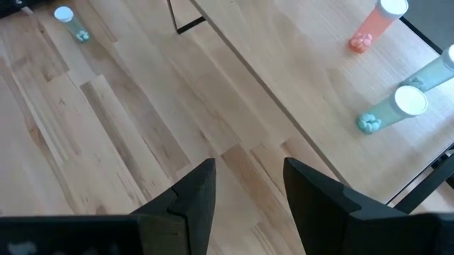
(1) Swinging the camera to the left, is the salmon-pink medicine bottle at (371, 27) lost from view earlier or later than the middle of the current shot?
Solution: earlier
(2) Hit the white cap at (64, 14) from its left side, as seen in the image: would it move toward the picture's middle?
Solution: yes
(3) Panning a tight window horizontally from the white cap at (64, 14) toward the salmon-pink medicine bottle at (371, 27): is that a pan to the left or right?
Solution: right
